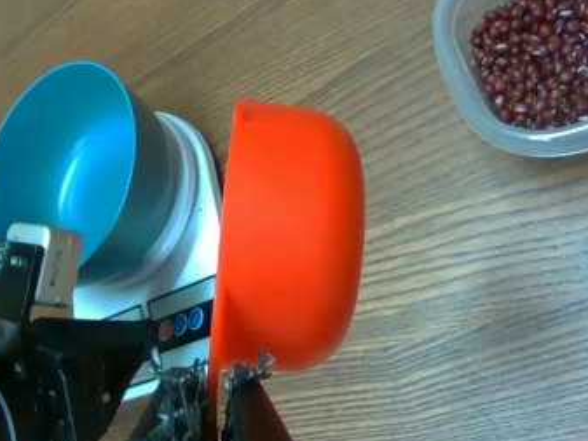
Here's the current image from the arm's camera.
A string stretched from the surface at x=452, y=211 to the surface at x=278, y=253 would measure 25.8cm.
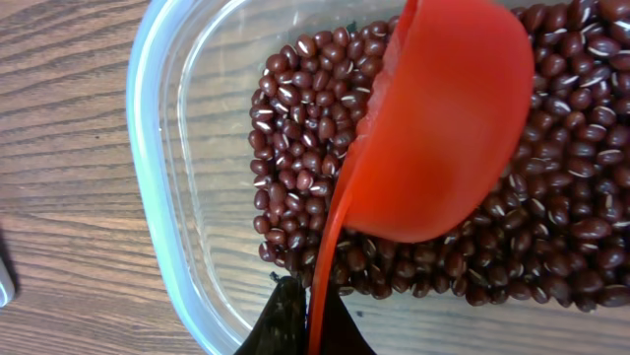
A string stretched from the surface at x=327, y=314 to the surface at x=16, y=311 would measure 26.3cm.
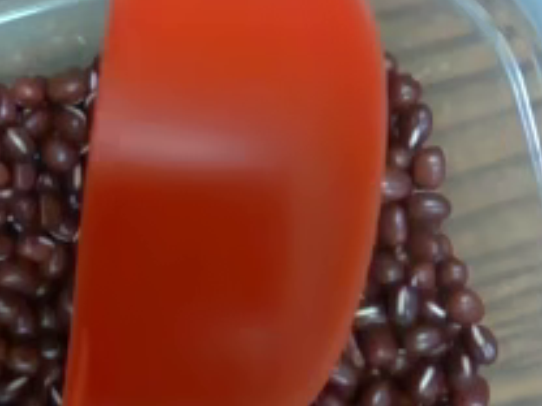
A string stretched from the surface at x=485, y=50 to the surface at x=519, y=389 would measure 7.9cm.
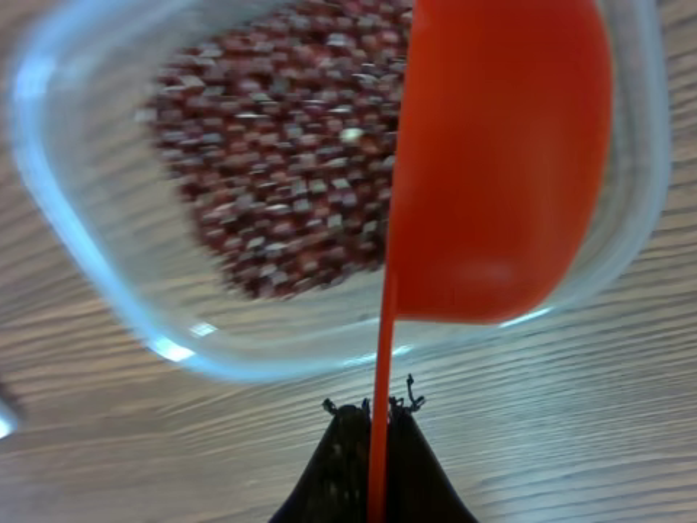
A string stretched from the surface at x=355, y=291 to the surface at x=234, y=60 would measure 10.9cm.
